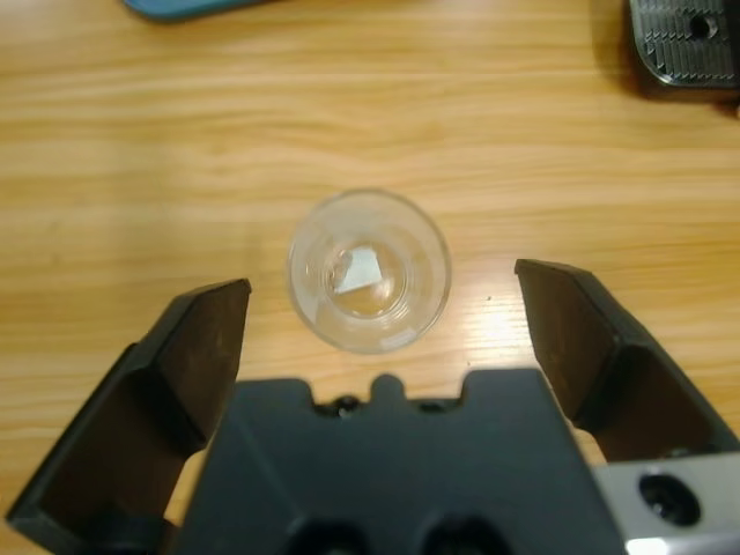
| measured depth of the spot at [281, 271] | 22.6 centimetres |
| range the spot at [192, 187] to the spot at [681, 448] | 25.6 centimetres |
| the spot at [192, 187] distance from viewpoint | 22.0 centimetres |
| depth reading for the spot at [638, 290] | 24.3 centimetres |
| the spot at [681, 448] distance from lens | 6.2 centimetres |
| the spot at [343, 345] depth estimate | 23.0 centimetres |
